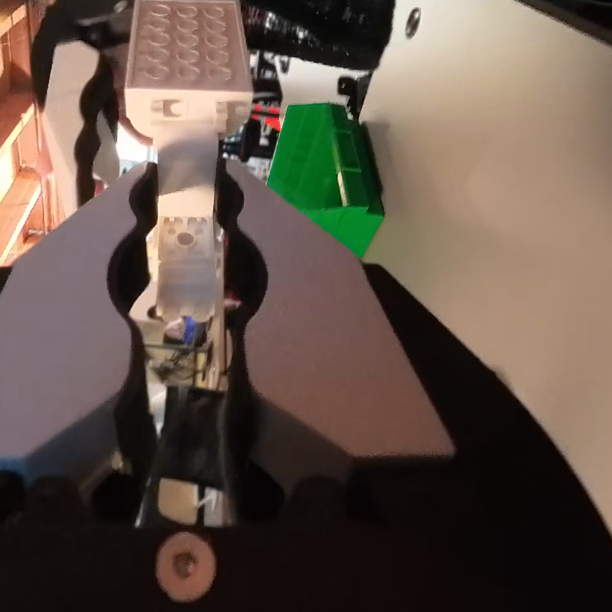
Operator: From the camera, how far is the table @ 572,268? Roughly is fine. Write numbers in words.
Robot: three hundred fifty-five millimetres
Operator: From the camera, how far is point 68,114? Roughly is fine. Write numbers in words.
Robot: two hundred one millimetres
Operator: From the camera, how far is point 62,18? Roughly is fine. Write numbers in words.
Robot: two hundred seventeen millimetres
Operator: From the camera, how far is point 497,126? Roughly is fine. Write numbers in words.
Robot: four hundred twenty-seven millimetres
